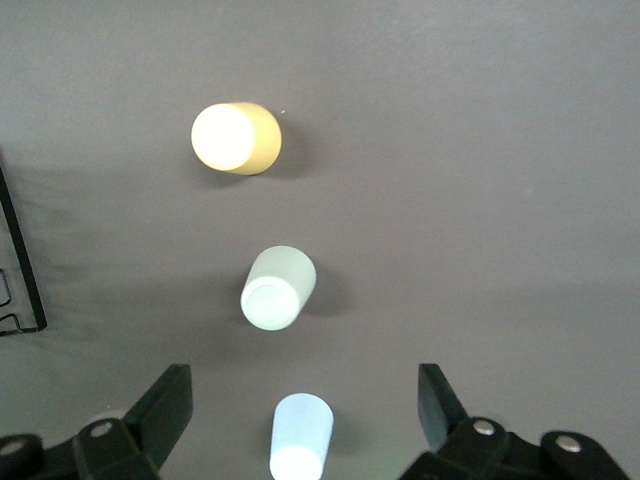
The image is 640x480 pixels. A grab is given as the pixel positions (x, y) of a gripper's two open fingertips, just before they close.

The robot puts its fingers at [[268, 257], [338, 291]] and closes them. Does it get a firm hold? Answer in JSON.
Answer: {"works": false, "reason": "slips"}

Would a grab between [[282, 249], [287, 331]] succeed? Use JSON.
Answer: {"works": true}

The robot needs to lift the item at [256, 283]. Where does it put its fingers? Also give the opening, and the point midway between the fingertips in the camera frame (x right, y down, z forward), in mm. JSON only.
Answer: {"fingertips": [[240, 274], [312, 302]], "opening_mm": 78, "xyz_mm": [-47, 48, 395]}

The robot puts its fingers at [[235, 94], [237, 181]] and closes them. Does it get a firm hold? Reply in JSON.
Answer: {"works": true}

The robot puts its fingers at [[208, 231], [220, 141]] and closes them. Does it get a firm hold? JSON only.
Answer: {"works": false, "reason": "finger_hits_object"}

